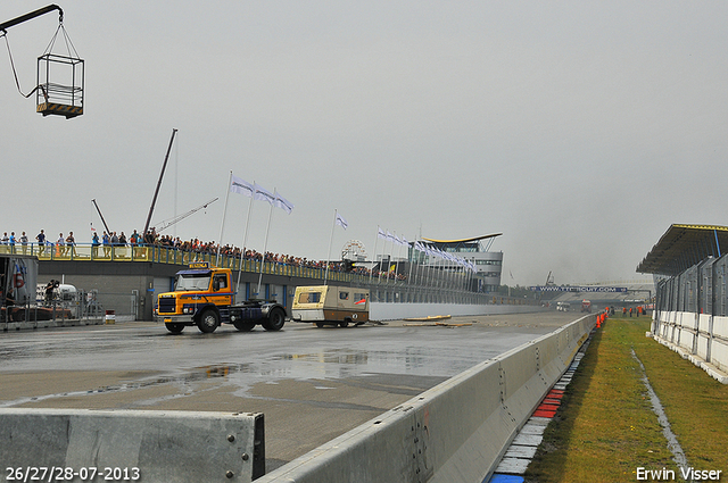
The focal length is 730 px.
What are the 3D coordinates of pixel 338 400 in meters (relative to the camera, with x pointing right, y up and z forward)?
(-0.38, -2.36, 10.78)

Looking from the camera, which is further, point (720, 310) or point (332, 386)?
point (720, 310)

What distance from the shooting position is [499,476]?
655cm

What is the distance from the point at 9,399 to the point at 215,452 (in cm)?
729

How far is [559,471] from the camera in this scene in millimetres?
6758

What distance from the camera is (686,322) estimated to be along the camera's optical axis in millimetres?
22625

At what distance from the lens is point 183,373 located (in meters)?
14.2

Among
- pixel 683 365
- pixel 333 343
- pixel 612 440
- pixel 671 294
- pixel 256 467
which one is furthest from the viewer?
pixel 671 294

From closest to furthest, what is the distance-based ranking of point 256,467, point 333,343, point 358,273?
point 256,467, point 333,343, point 358,273

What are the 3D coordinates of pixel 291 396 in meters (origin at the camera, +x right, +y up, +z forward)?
(-1.10, -2.36, 11.12)

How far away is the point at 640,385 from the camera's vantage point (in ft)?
45.5

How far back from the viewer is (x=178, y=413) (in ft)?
15.0

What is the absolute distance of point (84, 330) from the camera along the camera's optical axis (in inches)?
1348

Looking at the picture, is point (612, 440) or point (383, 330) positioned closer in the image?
point (612, 440)

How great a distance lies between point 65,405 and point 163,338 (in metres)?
18.4

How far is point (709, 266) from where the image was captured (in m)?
18.1

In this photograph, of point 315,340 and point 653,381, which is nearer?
point 653,381

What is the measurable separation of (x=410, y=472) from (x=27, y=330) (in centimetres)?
3269

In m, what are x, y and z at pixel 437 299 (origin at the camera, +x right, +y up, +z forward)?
(7.53, -5.96, 74.75)

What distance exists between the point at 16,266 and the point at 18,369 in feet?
63.3

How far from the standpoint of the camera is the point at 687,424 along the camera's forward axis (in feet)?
30.7

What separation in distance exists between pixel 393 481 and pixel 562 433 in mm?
4864

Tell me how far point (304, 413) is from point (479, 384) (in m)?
2.98
